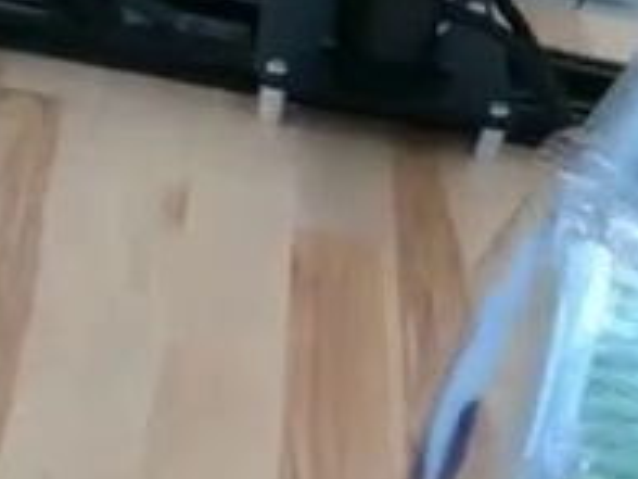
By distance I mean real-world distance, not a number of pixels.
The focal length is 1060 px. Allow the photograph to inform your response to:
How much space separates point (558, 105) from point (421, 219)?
11.3cm

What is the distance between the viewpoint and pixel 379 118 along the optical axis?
1.709ft

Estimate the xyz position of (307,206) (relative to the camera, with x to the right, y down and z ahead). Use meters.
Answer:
(-0.004, -0.013, 0.458)

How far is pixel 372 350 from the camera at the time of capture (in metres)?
0.394

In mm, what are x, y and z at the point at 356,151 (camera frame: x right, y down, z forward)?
(18, -40, 497)

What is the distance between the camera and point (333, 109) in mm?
514

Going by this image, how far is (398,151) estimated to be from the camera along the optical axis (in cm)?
50.5

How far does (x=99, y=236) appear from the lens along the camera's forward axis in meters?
0.416

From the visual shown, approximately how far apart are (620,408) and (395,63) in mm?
406

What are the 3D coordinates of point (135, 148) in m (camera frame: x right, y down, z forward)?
(-0.077, -0.038, 0.465)

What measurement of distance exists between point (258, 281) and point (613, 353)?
0.295 meters

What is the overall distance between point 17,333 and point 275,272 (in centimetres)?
10.2

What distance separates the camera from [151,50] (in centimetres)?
50.5

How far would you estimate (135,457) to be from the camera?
0.334 meters

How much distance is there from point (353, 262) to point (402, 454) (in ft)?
0.335

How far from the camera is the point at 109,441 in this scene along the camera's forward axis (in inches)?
13.25

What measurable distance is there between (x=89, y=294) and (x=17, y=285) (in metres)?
0.025

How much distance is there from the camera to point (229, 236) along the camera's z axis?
43.1 cm
